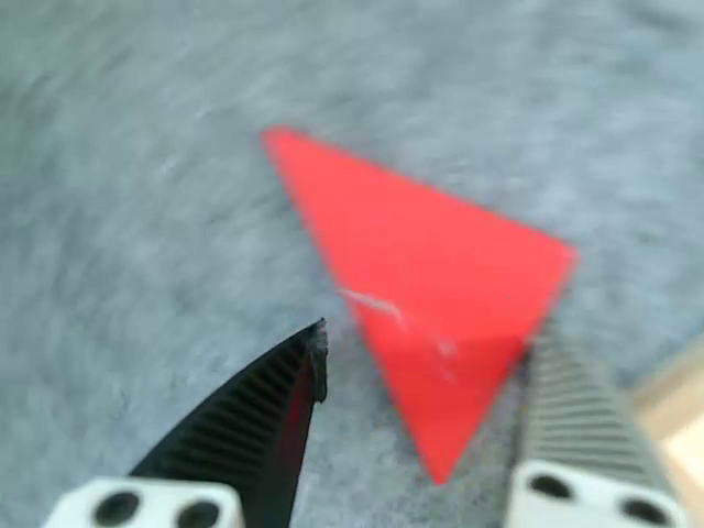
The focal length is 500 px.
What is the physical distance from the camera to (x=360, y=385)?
12.8 cm

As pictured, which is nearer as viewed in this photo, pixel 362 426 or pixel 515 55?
pixel 515 55

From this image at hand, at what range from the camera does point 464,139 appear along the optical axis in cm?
10.5

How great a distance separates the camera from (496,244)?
11.0 centimetres

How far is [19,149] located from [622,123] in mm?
134

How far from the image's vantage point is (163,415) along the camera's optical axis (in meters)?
0.138

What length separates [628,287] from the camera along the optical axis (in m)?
0.112

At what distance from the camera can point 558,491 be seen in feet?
0.245

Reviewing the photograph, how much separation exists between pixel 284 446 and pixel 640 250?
86mm

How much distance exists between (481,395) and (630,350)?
0.036 metres

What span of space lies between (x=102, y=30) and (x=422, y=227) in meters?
0.081

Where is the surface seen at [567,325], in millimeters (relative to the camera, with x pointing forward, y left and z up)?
(116, -50, -14)

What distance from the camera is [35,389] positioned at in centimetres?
14.0

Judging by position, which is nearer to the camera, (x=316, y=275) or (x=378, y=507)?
(x=316, y=275)

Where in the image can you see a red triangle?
(429,276)

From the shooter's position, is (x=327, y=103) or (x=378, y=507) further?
(x=378, y=507)

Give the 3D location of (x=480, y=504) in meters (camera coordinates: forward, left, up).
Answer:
(0.136, -0.035, -0.066)

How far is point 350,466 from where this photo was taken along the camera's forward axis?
13.7cm
